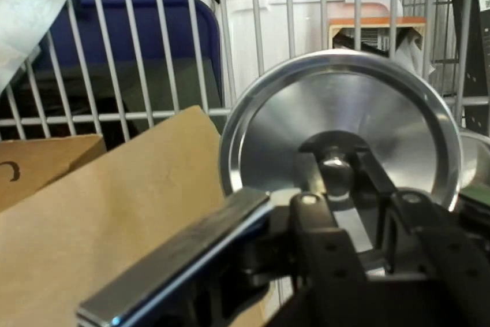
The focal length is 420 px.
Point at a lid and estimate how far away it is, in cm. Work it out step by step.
Pixel: (346, 90)
Edge pixels: (230, 118), (458, 132)
Size in the image = √((458 − 230)² + (132 − 118)²) = 228 px
True size ≈ 9.5 cm
Distance from the camera = focal length × true size ÷ size in the image = 420 × 9.5 ÷ 228 = 17.5 cm
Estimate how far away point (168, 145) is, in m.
0.246
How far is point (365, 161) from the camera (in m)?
0.156
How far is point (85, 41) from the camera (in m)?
0.296
